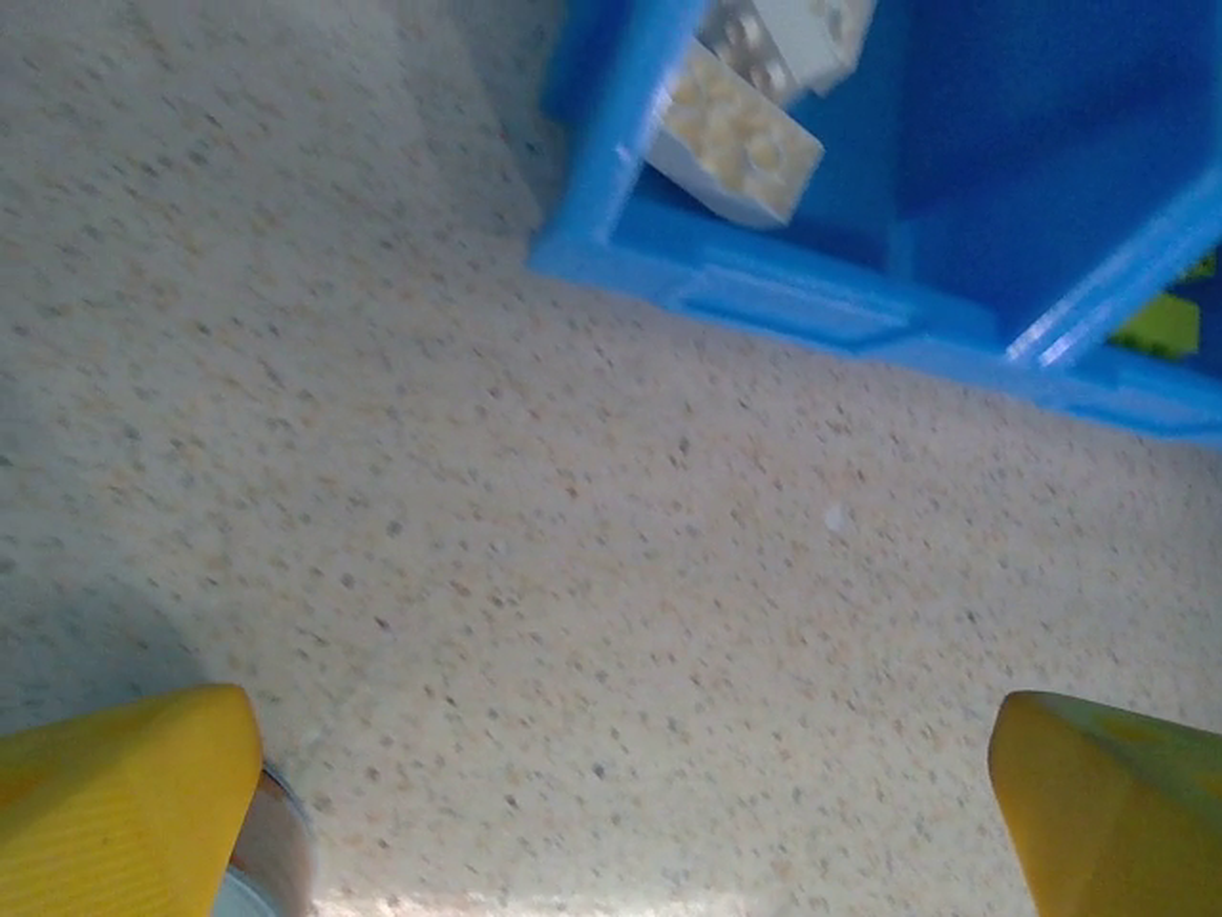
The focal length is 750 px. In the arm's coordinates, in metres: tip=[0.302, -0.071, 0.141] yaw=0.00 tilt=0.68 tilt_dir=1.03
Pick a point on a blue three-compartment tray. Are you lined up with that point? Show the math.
Blue three-compartment tray: at (783, 306)
Going straight down, the gripper lands at: (448, 618)
Gap right in the image: about 0.081 m
Gap up in the image: about 0.087 m
Image right, in the arm's axes = (cos(yaw), sin(yaw)) = (cos(0.00), sin(0.00)) = (1.000, 0.000)
Image up, in the arm's axes = (-sin(yaw), cos(yaw)) = (0.000, 1.000)
Move = gap right * image right + gap up * image up = 0.081 * (1.000, 0.000) + 0.087 * (0.000, 1.000) = (0.081, 0.087) m
Target = tip + move = (0.302, -0.071) + (0.081, 0.087) = (0.383, 0.016) m
Distance to move = sqrt(0.081^2 + 0.087^2) = 0.119 m
Lined up (within 0.02 m)? 0.119 >= 0.02, so no
